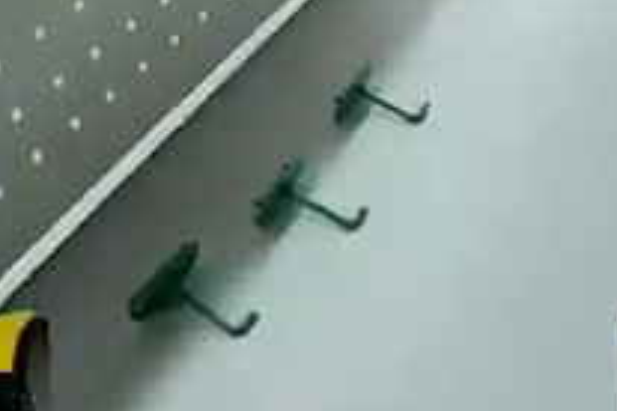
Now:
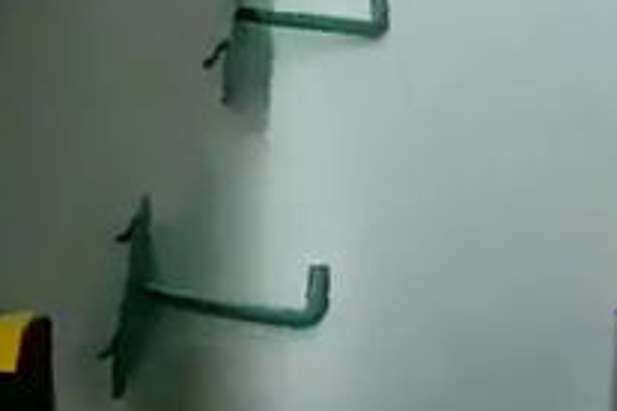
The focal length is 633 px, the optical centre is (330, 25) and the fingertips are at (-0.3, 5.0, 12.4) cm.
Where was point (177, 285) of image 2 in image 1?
[190, 289]
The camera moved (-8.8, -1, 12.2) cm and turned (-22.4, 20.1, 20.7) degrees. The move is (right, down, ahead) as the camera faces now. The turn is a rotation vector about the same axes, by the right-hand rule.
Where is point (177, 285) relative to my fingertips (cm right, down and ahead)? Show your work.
Same point in image 1: (190, 289)
Lens distortion: too large to triangulate
Depth ≈ 13.1 cm
Right of the camera ≈ -3.4 cm
Down from the camera ≈ 5.9 cm
From the fingertips = (right, down, depth) - fingertips = (-3.4, 5.9, 13.1) - (-0.3, 5.0, 12.4) = (-3.1, 0.9, 0.7) cm
If I closed now, would that point be between the fingertips? maybe
